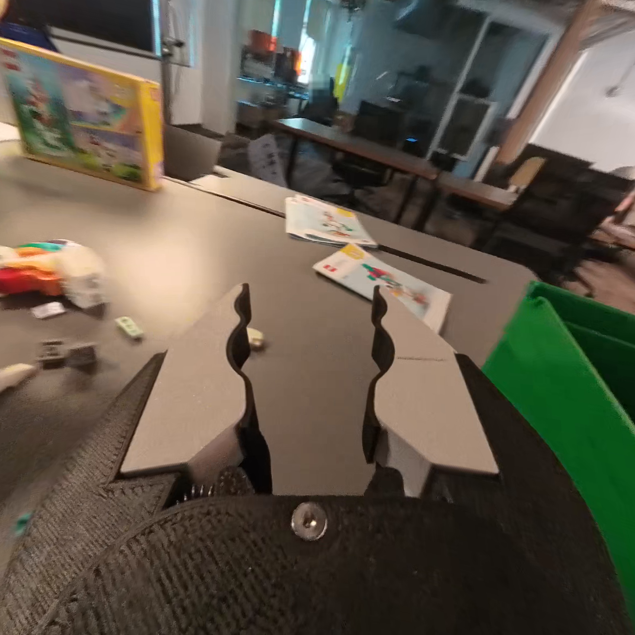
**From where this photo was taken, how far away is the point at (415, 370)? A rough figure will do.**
3 inches

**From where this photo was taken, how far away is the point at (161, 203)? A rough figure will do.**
17 inches

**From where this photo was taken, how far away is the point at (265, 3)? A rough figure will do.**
181 inches

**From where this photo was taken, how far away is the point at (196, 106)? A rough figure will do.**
177 inches

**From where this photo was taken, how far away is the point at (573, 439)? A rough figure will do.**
7 inches

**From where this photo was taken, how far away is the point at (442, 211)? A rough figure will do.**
173 inches

